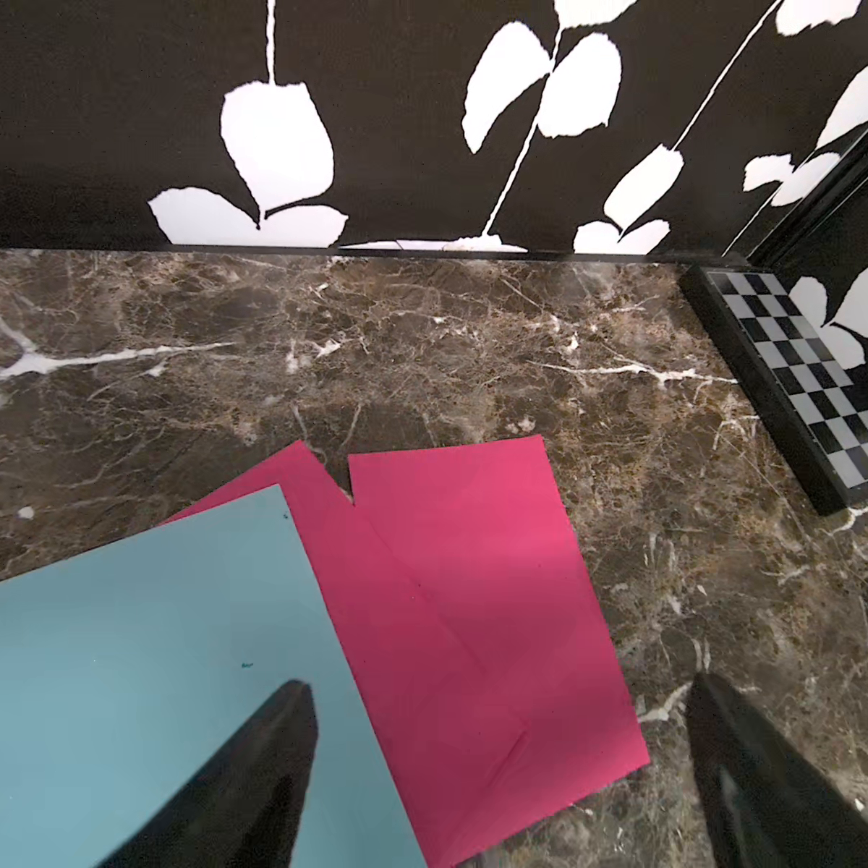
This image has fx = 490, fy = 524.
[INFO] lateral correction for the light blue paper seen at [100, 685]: Left 179 millimeters.
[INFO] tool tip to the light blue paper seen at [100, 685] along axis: 84 millimeters.
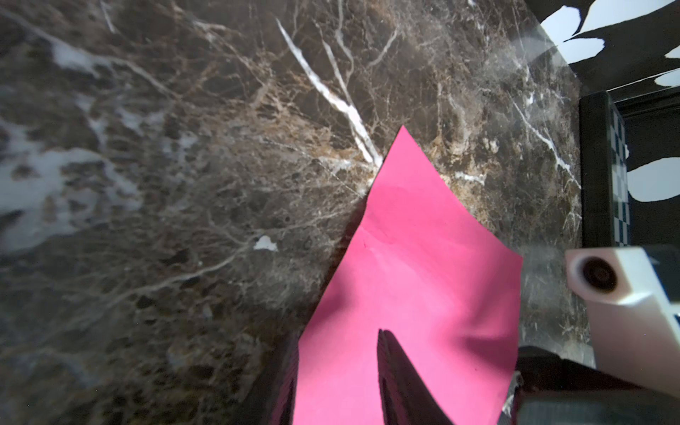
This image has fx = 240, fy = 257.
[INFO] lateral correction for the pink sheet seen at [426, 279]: Right 54 millimeters.
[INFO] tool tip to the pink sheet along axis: 44 millimeters.
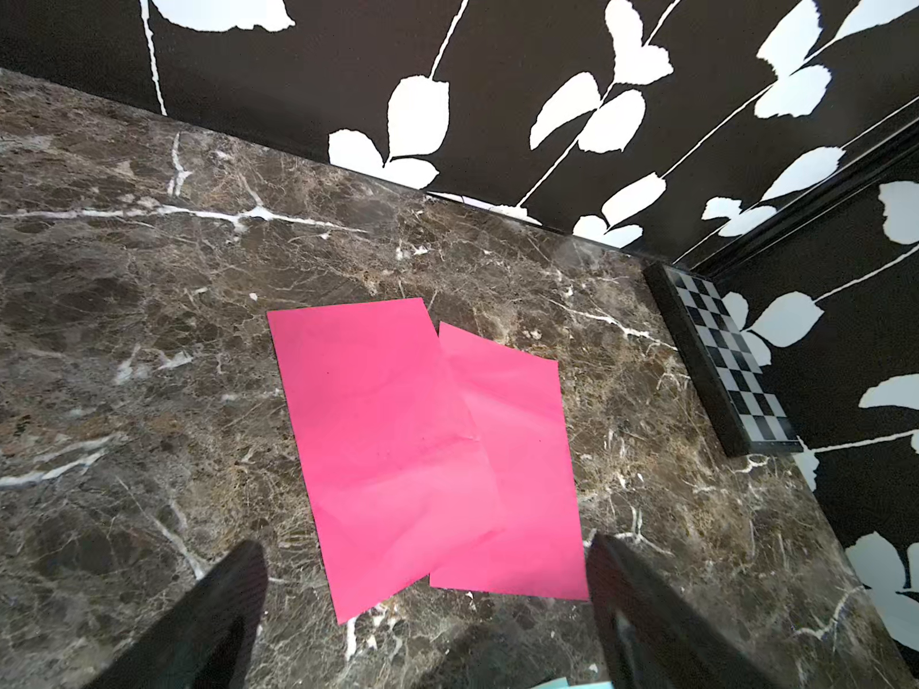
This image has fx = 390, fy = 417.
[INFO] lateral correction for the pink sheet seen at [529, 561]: Right 87 millimeters.
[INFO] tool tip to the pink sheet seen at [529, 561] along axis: 138 millimeters.
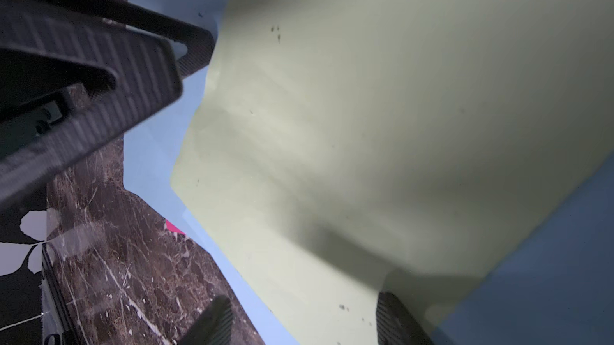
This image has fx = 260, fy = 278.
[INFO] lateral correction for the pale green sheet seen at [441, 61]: Right 39 millimeters.
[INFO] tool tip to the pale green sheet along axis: 15 millimeters.
